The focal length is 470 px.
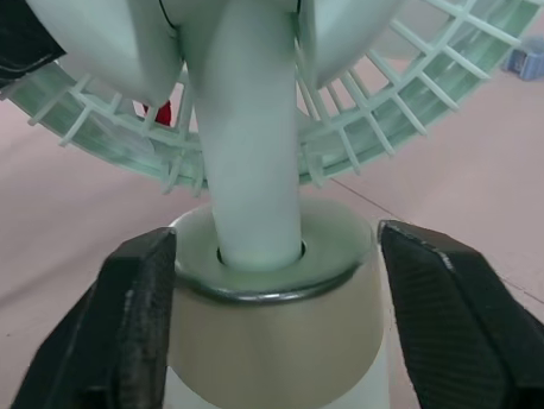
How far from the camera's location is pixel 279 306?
0.315 feet

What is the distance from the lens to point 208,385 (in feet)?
0.358

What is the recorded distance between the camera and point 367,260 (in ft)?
0.339

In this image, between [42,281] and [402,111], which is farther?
[42,281]

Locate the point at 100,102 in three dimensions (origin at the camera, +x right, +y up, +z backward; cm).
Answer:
(-3.7, 2.2, -9.9)

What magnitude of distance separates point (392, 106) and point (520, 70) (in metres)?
0.309

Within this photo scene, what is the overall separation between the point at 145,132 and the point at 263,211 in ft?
0.116

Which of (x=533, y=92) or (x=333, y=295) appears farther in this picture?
(x=533, y=92)

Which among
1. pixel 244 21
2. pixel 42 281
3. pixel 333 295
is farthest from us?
pixel 42 281

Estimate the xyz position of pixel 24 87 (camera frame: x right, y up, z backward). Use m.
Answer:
(-0.050, 0.024, -0.090)

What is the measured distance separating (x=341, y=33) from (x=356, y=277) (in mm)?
57

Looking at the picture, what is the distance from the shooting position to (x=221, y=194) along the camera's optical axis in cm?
9.3

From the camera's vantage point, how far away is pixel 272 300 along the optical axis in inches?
3.77

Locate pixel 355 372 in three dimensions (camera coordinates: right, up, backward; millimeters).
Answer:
(19, -39, -111)

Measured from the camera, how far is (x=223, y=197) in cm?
9.3

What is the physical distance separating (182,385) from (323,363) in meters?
0.036

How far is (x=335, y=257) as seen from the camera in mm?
104

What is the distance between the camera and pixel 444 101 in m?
0.105

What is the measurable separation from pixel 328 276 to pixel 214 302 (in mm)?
24

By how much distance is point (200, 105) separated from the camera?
81mm

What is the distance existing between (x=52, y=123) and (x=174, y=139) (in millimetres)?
27

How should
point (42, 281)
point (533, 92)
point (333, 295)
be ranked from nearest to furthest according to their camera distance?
1. point (333, 295)
2. point (42, 281)
3. point (533, 92)
